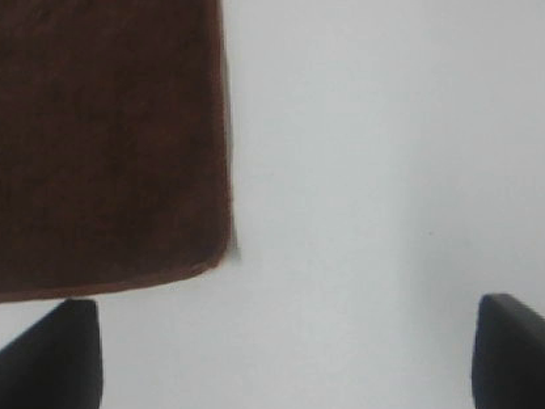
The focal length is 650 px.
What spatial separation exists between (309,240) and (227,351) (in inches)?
2.34

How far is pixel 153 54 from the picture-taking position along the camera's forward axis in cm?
31.7

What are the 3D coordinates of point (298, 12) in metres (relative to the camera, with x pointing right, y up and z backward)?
(0.012, 0.090, -0.302)

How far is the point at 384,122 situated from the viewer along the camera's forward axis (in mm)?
281

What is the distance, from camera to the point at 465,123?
27.1 centimetres

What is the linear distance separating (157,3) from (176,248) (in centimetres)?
12.2

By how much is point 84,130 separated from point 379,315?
16.6cm

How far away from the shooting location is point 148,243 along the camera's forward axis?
0.301 metres

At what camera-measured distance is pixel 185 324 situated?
0.293m

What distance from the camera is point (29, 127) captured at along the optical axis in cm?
33.0

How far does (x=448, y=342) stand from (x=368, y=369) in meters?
0.033

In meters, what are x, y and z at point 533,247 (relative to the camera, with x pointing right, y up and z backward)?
(0.102, -0.016, -0.256)

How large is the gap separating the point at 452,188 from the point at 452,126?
2.6cm

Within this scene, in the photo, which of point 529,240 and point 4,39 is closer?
point 529,240

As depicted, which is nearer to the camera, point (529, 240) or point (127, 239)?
point (529, 240)

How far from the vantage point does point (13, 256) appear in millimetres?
320

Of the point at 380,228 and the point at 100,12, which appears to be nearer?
the point at 380,228

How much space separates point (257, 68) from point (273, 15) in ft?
0.089

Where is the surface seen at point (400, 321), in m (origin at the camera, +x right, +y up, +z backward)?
(0.052, -0.047, -0.266)

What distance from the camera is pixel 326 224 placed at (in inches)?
11.08

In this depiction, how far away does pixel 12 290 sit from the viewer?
1.042 ft
